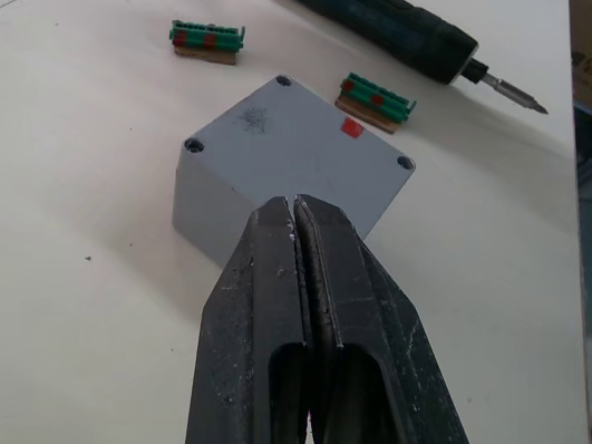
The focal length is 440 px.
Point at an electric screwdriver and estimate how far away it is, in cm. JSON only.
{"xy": [384, 21], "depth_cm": 33.1}
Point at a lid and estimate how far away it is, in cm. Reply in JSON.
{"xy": [297, 137], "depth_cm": 19.0}
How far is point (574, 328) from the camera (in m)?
0.230
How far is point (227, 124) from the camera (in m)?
0.186
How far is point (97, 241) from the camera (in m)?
0.203
